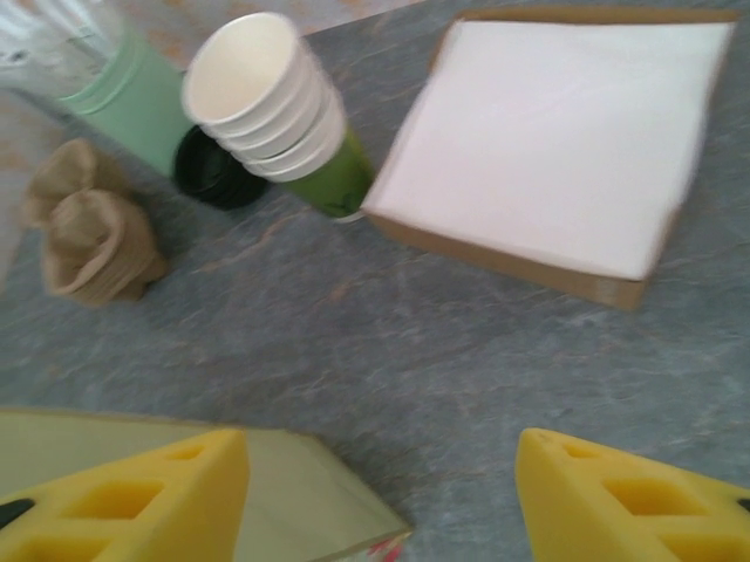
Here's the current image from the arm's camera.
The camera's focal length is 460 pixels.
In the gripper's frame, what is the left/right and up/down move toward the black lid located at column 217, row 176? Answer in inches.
Move the gripper 6.6 in left and 1.6 in down.
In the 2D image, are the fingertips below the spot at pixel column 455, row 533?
No.
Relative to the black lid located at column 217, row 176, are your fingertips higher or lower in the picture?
The fingertips are lower in the picture.
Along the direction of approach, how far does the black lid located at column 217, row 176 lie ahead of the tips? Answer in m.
Close to 0.402 m.
